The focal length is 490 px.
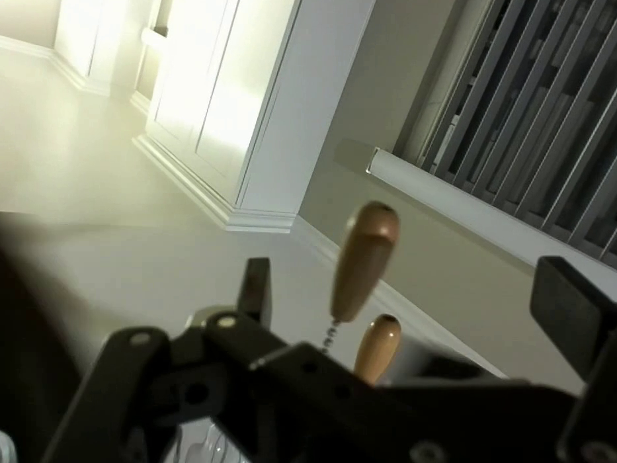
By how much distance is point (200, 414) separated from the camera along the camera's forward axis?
0.116m

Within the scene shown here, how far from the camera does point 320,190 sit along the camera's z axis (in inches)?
78.86

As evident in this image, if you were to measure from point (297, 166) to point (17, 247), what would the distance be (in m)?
1.008

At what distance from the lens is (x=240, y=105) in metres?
1.800

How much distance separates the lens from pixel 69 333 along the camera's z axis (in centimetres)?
98.9

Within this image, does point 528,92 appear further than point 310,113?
No

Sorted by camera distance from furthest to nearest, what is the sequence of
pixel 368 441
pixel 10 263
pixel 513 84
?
pixel 513 84 → pixel 10 263 → pixel 368 441

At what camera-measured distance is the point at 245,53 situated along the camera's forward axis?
1776mm

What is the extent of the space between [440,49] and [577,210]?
26.97 inches

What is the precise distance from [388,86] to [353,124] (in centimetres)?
20.1

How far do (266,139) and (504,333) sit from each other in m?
1.026

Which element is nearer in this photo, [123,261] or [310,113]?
[123,261]

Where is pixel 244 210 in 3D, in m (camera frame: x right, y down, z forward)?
(-0.244, -0.082, 1.849)

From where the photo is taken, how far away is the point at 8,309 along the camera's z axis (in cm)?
99.6

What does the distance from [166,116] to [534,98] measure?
5.111 feet

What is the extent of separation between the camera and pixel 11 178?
1.556 metres

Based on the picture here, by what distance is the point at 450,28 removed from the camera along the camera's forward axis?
1.582m

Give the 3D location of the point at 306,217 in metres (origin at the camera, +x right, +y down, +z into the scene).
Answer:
(-0.008, -0.061, 2.068)

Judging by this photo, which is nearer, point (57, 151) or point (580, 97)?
point (580, 97)

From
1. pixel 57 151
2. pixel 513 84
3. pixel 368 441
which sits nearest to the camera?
pixel 368 441

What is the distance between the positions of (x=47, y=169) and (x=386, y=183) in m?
1.197

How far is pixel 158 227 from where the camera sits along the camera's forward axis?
63.10 inches

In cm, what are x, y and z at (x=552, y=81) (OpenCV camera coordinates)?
(69.7, -42.8, 137.7)
